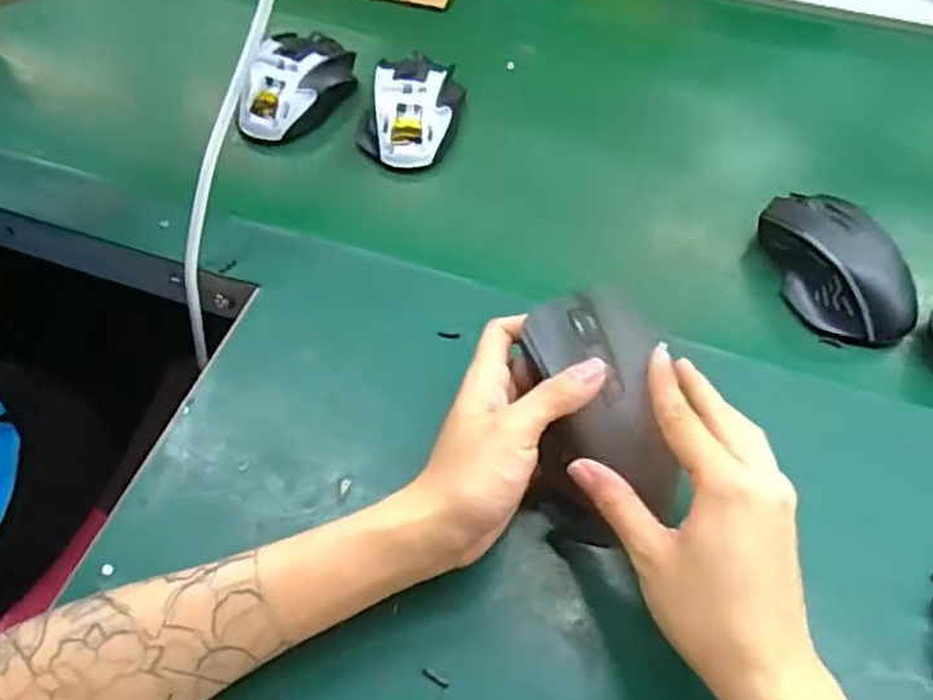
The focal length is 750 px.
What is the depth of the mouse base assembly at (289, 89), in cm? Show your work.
Endpoints: (242, 89), (355, 89)
True size: about 8.8 cm
Apparent size = 355 - 242 = 113 px
Depth = focal length * true size / apparent size = 750 * 8.8 / 113 = 58.4 cm
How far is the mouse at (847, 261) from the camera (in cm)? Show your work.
Endpoints: (766, 257), (904, 258)
True size: about 8.8 cm
Apparent size = sqrt((904 - 766)^2 + (258 - 257)^2) = 138 px
Depth = focal length * true size / apparent size = 750 * 8.8 / 138 = 47.8 cm
